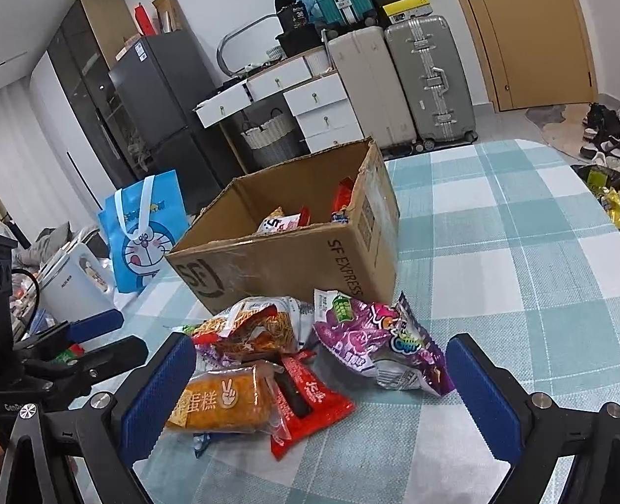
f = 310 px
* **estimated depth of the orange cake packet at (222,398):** 17.7 centimeters
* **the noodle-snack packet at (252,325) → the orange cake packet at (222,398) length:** 5.5 centimeters
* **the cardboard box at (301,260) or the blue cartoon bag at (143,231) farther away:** The blue cartoon bag
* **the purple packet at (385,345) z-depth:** 17.5 centimeters
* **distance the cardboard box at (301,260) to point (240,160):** 216.2 centimeters
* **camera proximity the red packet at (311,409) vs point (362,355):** Point (362,355)
